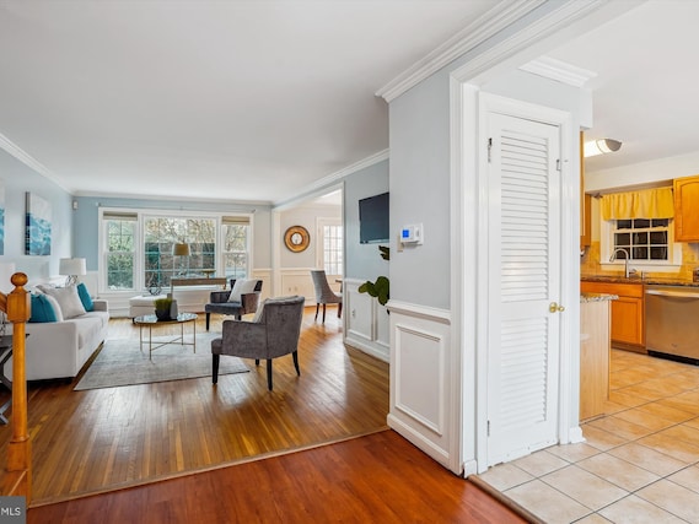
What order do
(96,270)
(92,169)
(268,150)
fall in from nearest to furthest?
(268,150)
(92,169)
(96,270)

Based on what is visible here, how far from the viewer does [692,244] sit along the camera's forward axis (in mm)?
4986

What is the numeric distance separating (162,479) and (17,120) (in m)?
3.30

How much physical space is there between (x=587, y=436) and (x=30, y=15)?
4018 millimetres

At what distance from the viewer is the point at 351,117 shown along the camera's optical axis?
3.37 m

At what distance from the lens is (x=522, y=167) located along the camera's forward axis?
2.37 metres

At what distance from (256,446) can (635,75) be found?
135 inches

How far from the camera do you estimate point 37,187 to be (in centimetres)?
498

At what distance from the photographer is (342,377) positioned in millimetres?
3944

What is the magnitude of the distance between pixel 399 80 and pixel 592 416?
2.77 metres

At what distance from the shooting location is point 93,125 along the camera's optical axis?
11.5ft

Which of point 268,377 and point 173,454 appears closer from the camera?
point 173,454

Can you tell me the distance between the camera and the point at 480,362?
7.27ft

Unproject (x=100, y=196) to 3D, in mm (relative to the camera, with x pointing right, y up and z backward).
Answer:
(-4641, 1211, -7188)

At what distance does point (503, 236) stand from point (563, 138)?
79 centimetres

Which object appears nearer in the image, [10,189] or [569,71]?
[569,71]

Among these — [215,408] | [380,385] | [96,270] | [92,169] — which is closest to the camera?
[215,408]

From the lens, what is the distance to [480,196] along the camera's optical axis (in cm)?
221

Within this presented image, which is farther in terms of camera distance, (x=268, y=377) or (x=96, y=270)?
(x=96, y=270)

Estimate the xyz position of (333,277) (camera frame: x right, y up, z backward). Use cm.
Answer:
(-39, -38, -952)

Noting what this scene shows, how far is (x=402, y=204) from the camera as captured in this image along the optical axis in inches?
106

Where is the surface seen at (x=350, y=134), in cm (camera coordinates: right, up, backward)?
(1, 124, -385)

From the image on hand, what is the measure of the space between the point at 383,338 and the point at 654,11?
356cm
